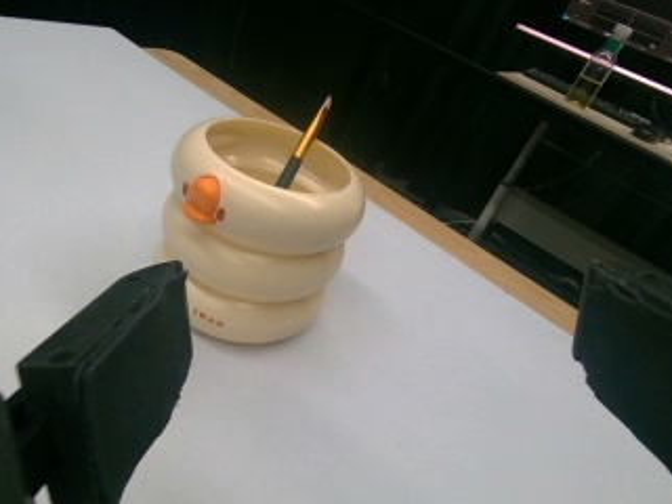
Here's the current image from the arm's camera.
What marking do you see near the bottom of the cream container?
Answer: There is small reddish-brown lettering printed on its lowest ring.
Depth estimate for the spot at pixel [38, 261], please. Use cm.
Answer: The camera is 25.5 cm from the spot at pixel [38, 261].
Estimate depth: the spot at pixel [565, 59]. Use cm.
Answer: 152.3 cm, roughly.
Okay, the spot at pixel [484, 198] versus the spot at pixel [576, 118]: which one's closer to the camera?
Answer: Going with the spot at pixel [576, 118].
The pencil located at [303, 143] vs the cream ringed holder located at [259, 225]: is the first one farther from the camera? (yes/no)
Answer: yes
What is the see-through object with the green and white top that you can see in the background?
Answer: A bottle
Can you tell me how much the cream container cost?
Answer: No, I can't tell its price from a photo.
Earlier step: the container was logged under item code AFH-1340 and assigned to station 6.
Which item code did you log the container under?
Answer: AFH-1340
